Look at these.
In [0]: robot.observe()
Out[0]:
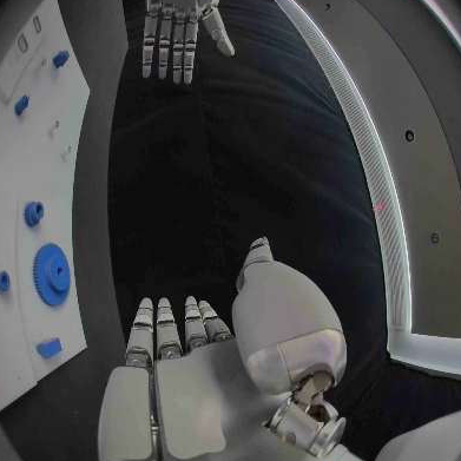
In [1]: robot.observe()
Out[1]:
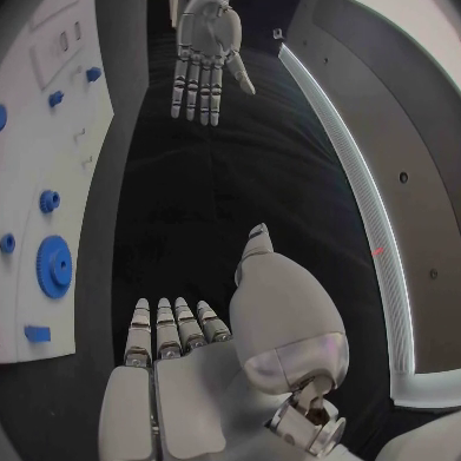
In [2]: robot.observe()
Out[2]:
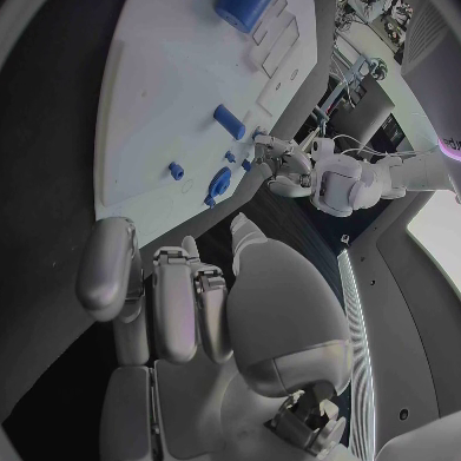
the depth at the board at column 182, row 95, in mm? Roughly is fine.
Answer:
113 mm.
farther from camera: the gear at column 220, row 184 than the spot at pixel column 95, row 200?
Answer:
Yes.
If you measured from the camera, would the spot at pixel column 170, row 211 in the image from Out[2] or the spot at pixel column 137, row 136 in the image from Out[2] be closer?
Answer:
The spot at pixel column 137, row 136 in the image from Out[2].
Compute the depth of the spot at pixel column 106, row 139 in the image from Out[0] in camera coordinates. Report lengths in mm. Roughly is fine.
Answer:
310 mm.
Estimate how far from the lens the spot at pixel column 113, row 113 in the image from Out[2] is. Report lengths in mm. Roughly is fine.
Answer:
76 mm.
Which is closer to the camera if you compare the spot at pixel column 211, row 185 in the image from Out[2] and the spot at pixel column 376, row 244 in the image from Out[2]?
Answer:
The spot at pixel column 211, row 185 in the image from Out[2].
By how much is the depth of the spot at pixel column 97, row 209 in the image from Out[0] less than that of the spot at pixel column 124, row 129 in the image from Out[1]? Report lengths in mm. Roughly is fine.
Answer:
104 mm.
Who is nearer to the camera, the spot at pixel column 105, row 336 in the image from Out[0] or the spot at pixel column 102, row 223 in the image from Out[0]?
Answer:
The spot at pixel column 105, row 336 in the image from Out[0].
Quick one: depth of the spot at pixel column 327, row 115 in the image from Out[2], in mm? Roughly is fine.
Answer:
1246 mm.
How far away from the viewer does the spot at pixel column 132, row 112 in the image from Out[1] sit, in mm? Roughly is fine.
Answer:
416 mm.
